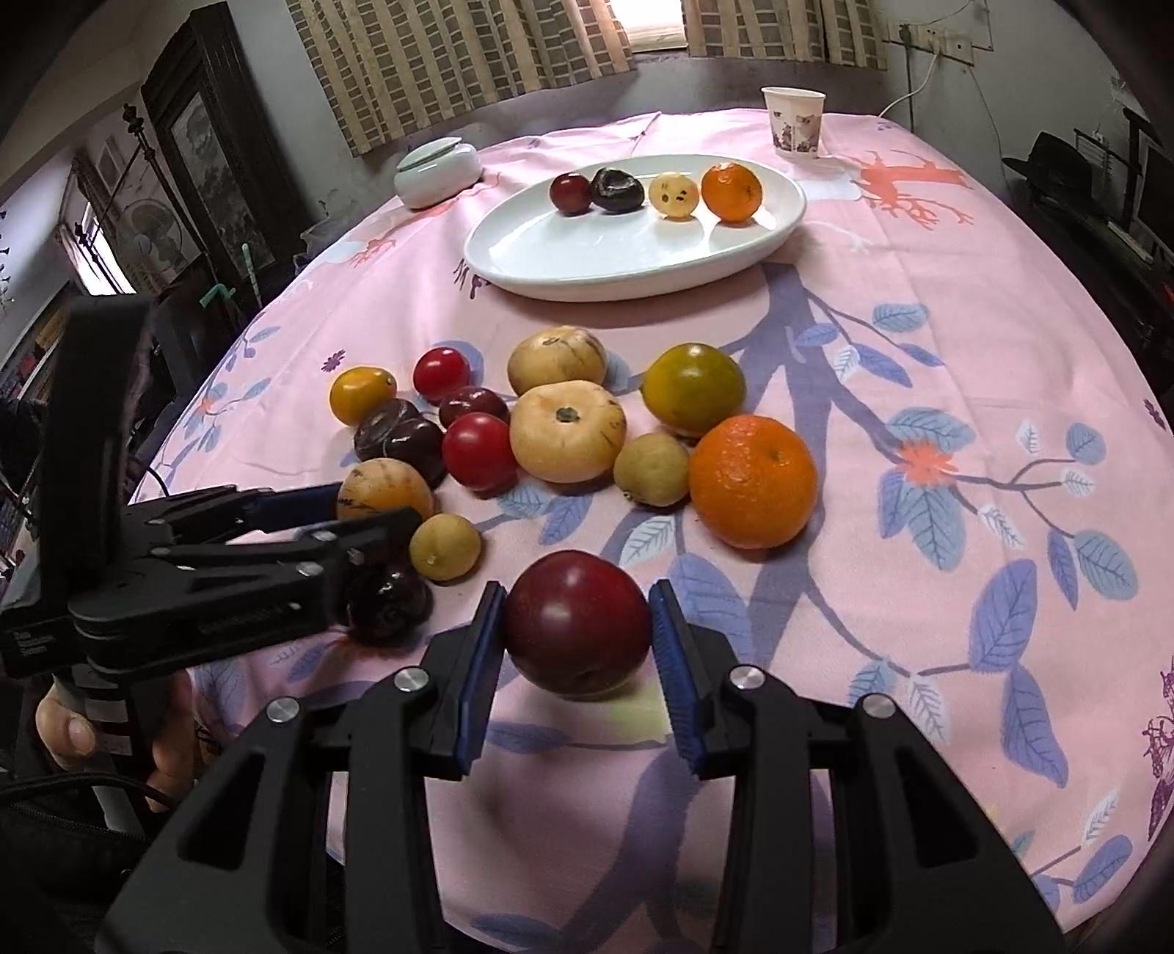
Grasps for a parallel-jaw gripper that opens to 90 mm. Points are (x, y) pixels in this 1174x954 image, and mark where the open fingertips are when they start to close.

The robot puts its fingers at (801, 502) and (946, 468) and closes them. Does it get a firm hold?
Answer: No

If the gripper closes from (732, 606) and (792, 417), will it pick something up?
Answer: Yes

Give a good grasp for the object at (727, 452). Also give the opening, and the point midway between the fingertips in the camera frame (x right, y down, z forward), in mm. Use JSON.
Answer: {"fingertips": [[697, 581], [792, 424]], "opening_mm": 74, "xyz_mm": [59, 5, 150]}

